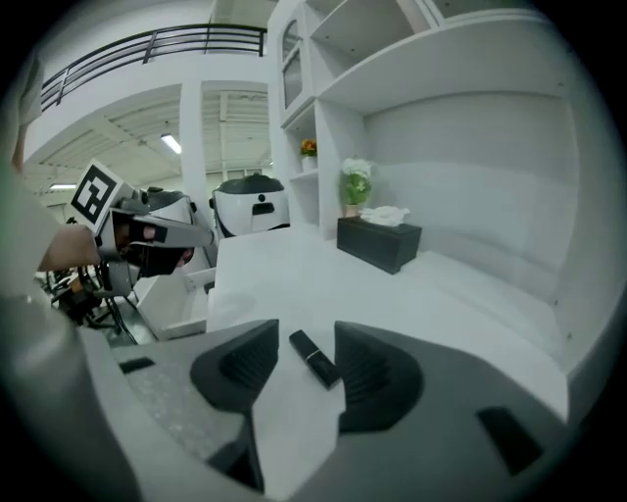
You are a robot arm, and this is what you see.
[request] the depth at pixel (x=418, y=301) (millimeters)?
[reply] Around 218 mm
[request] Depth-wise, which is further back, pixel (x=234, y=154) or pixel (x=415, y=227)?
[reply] Pixel (x=234, y=154)
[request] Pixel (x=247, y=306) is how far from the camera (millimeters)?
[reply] Around 239 mm
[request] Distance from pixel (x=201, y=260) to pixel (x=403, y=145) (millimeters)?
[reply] Around 1312 mm
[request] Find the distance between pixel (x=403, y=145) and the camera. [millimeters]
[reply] Around 391 mm
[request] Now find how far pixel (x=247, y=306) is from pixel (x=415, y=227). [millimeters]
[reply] Around 410 mm
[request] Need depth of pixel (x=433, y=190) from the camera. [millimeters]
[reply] Around 358 mm
